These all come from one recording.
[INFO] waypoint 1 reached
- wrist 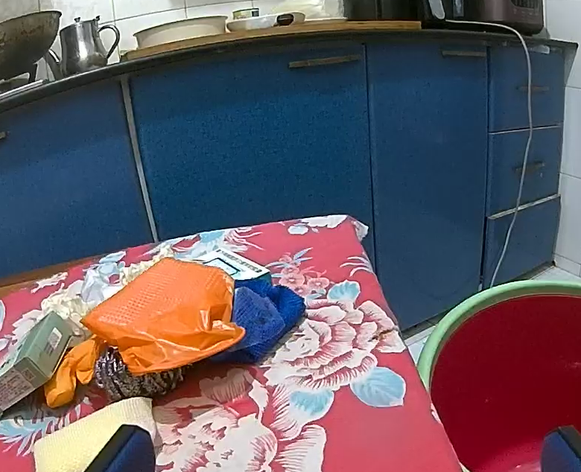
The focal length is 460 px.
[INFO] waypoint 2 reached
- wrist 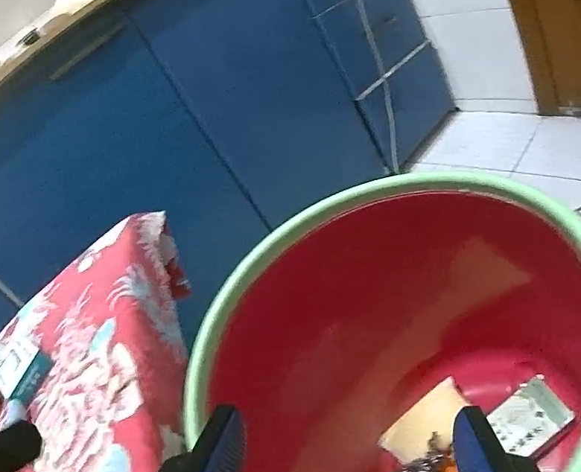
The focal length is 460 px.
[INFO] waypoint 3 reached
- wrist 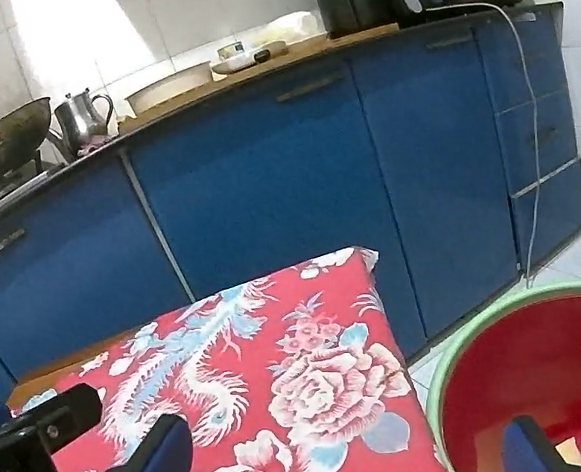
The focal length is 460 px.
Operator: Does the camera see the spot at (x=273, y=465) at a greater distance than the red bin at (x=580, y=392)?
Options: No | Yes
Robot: No
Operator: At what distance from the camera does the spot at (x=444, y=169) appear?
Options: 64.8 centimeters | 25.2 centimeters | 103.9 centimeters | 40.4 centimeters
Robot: 103.9 centimeters
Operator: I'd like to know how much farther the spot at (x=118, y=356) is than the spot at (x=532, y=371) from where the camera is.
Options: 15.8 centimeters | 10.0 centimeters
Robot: 15.8 centimeters
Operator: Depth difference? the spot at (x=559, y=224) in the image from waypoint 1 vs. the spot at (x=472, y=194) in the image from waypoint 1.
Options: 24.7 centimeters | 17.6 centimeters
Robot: 24.7 centimeters
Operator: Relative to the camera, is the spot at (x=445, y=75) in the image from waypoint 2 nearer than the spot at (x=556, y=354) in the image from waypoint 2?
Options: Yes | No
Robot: No
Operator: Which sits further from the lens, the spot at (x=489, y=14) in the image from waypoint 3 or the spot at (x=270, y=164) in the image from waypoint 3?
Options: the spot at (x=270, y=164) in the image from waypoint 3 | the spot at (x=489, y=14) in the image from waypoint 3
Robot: the spot at (x=489, y=14) in the image from waypoint 3
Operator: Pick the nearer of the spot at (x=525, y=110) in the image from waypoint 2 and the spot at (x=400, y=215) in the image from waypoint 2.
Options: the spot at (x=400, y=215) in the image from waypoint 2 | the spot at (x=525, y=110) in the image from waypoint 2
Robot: the spot at (x=400, y=215) in the image from waypoint 2
